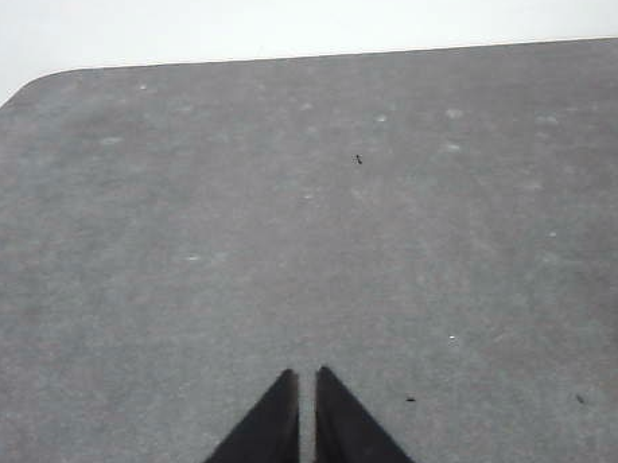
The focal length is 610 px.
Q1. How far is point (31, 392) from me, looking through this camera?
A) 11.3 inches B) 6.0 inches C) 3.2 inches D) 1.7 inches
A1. A

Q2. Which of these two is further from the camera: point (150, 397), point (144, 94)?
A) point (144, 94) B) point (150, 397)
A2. A

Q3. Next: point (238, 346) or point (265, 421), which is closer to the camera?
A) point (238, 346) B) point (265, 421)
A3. B

